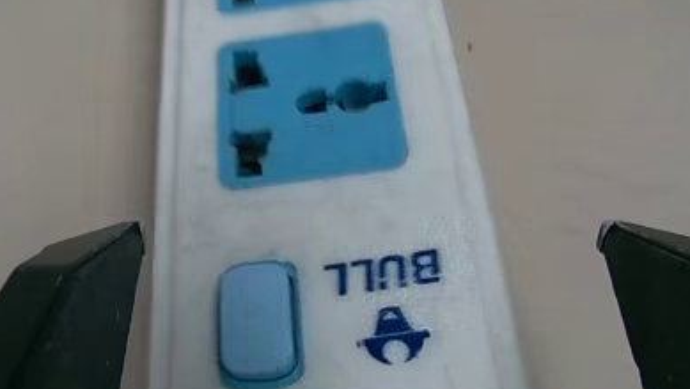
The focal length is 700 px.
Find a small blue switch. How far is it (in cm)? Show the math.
Pixel: (261, 324)
Endpoints: (217, 328), (298, 323)
Span in the image = √((298 − 217)² + (328 − 323)²) = 81 px
Real span ≈ 1.3 cm
Depth = focal length × real span / span in the image = 700 × 1.3 / 81 = 11.2 cm
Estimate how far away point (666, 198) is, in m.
0.15
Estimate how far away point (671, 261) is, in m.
0.09
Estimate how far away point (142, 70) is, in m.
0.18
